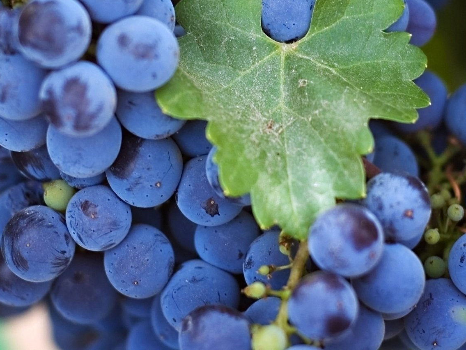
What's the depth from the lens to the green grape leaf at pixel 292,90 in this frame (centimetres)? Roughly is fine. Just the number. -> 22
